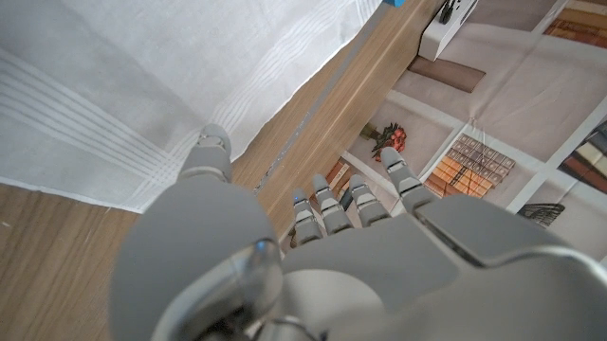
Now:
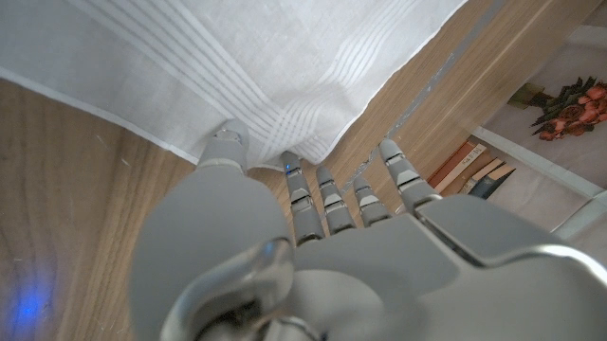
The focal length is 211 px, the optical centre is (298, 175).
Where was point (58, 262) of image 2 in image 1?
out of view
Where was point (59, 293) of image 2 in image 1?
out of view
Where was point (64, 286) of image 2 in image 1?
out of view
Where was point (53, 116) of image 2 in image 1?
out of view
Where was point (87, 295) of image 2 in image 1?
out of view
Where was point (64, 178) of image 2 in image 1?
out of view
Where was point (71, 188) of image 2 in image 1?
out of view
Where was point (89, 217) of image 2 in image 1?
out of view
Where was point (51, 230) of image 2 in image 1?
out of view
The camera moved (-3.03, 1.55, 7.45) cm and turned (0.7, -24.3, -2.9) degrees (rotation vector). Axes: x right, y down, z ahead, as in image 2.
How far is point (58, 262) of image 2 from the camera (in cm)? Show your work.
In image 1: out of view, so can't triangulate
Estimated depth ≈ 13.0 cm
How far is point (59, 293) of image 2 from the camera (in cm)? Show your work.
In image 1: out of view, so can't triangulate
Estimated depth ≈ 14.4 cm
